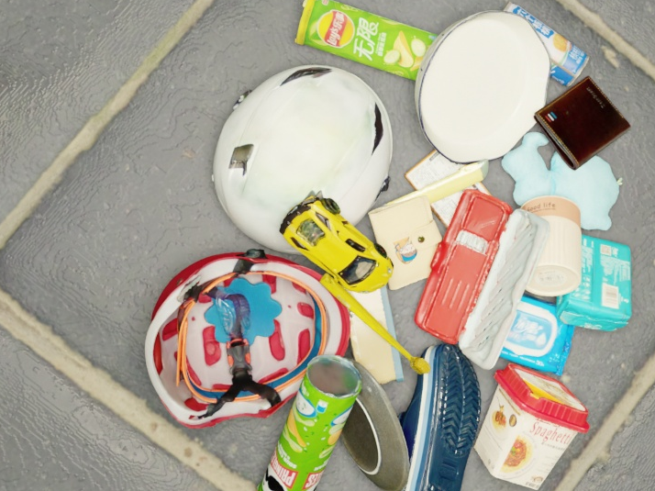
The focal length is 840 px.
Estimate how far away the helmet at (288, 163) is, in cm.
106.8
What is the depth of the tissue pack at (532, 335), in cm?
113.6
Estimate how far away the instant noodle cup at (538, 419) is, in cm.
110.0
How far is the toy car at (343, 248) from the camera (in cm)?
101.1
